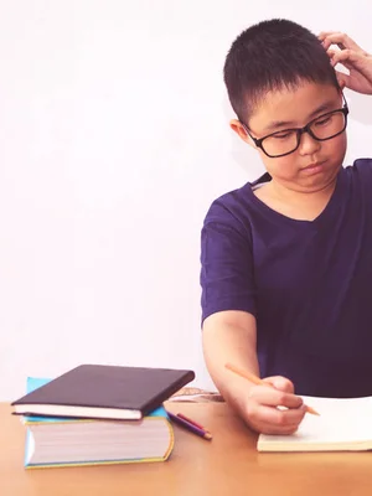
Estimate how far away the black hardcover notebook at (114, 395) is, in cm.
109.4
